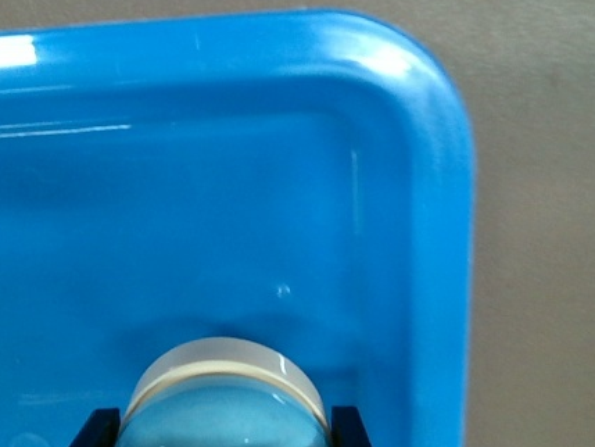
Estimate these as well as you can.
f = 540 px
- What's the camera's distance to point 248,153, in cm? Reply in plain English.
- From where the picture was taken, point 248,153 is about 15.4cm away.
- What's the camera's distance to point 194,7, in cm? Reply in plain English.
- From where the picture was taken, point 194,7 is about 14.7cm away.
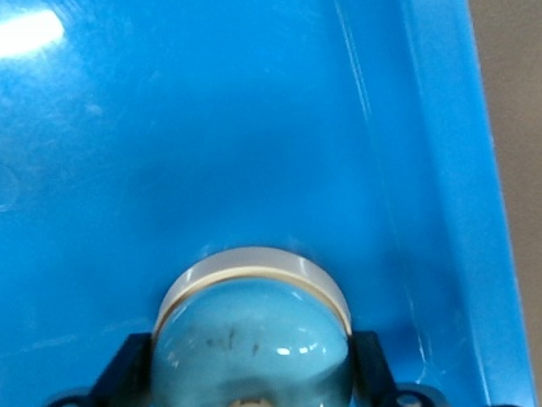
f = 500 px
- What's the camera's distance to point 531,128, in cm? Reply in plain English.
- From where the picture was taken, point 531,128 is about 14.2cm away.
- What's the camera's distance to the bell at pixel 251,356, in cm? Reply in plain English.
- From where the picture was taken, the bell at pixel 251,356 is about 12.6cm away.
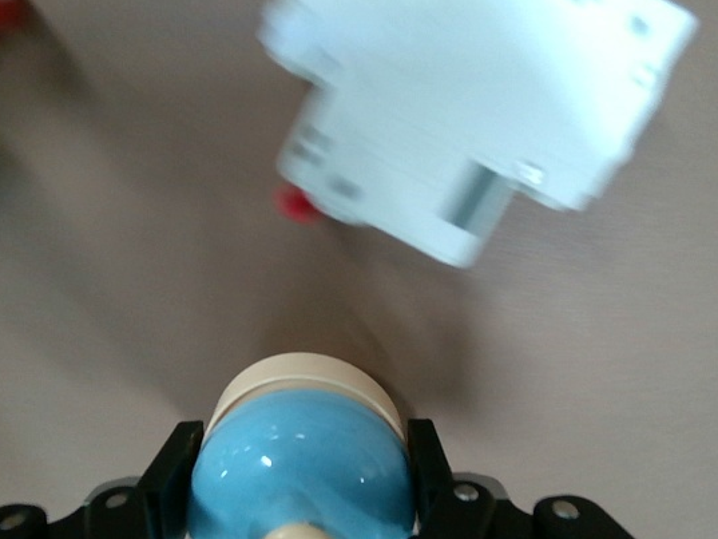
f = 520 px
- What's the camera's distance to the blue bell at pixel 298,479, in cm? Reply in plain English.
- From where the picture was taken, the blue bell at pixel 298,479 is about 11.6cm away.
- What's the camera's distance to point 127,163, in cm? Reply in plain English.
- From where the picture was taken, point 127,163 is about 15.1cm away.
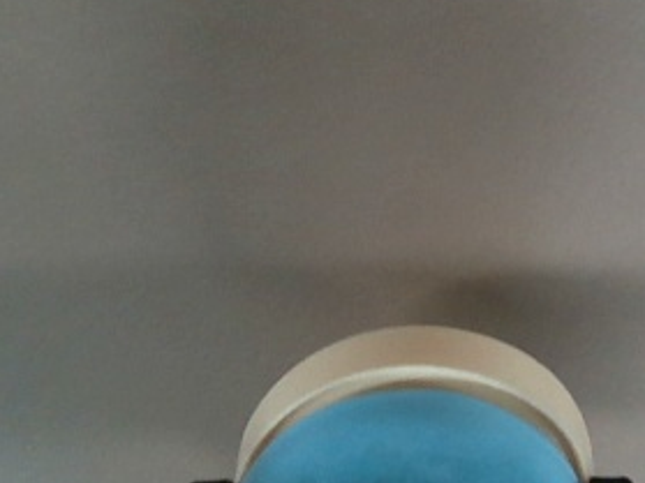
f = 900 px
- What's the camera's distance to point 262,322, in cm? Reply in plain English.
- From where the picture was taken, point 262,322 is about 18.5cm away.
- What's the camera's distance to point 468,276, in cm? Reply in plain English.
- From where the picture was taken, point 468,276 is about 17.2cm away.
